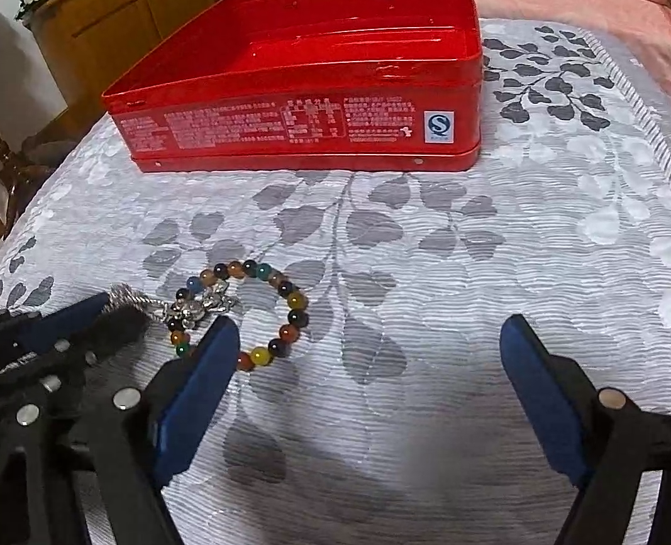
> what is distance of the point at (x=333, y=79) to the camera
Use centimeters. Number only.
17.0
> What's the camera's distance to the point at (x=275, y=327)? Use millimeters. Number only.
168
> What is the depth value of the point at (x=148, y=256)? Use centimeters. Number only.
20.8
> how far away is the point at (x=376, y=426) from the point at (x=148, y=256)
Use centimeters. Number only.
15.7
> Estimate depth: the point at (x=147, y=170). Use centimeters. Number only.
25.8
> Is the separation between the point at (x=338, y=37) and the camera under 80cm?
yep
